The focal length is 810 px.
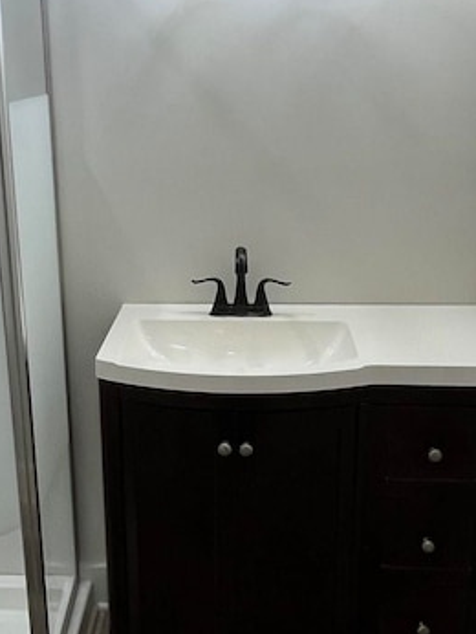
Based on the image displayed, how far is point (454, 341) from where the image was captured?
1.93 m

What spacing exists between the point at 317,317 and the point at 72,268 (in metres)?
0.67

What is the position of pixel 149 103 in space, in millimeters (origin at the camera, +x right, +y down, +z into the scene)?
(-233, -552, 2047)

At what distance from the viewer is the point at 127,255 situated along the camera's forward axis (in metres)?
2.16

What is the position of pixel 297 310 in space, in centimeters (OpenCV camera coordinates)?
(15, -2, 217)

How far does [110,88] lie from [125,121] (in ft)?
0.30

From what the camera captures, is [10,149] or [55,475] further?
[55,475]

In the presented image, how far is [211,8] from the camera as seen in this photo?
1.98 metres

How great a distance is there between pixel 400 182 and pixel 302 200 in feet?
0.81

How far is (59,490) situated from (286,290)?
0.83 meters

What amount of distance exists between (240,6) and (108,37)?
0.34m

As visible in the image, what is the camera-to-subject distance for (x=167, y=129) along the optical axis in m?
2.07

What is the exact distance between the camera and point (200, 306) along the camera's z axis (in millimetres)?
2195

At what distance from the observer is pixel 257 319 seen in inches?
82.6

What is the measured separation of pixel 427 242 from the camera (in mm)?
2156

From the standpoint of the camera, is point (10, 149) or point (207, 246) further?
point (207, 246)

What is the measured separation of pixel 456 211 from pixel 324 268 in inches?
14.2

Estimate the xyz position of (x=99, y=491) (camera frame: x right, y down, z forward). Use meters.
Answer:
(-0.41, 0.51, 2.38)

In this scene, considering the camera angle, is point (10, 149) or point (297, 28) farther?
point (297, 28)

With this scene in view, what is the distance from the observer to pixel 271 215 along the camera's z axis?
214 centimetres

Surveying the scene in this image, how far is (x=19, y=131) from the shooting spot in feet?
5.79
